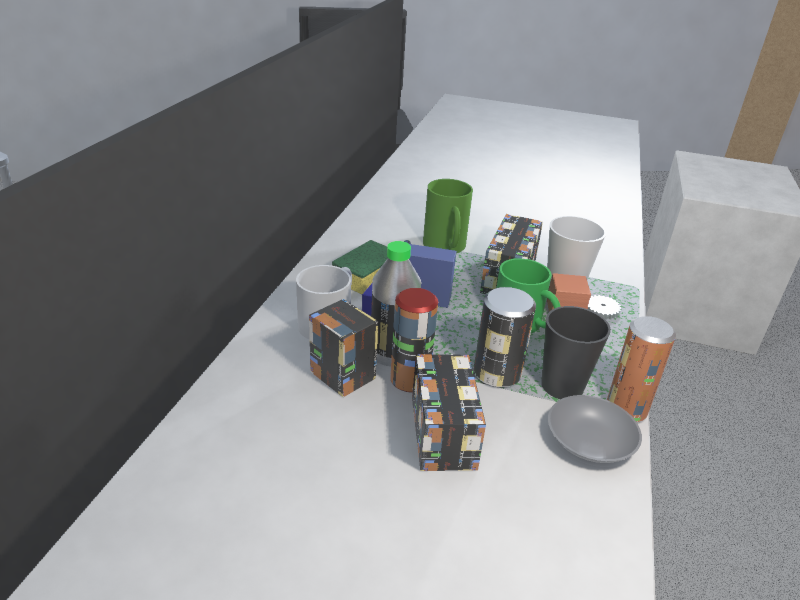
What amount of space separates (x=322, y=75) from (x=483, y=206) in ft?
1.525

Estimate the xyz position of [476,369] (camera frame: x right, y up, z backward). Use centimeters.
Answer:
(10.3, -9.4, -88.4)

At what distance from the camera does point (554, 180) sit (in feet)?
4.861

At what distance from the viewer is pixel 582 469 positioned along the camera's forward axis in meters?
0.765

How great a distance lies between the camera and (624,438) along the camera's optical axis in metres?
0.798

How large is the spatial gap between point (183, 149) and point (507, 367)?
0.576 metres

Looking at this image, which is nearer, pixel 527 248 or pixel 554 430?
pixel 554 430

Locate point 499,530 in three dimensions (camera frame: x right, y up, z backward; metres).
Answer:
(0.104, -0.241, -0.688)

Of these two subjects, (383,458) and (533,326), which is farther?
(533,326)

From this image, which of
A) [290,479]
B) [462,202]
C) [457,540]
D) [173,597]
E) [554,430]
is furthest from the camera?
[462,202]

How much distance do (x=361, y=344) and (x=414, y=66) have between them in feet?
8.292

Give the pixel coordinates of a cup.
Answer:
(571, 250)

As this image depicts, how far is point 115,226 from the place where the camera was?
2.853ft

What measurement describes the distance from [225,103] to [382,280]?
46.0cm

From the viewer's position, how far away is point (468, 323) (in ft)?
3.270

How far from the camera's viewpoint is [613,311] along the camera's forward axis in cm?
102.9

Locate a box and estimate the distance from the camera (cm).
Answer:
[343, 347], 79.8 cm

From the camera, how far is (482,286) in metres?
1.062

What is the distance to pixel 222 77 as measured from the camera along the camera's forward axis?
295.4cm
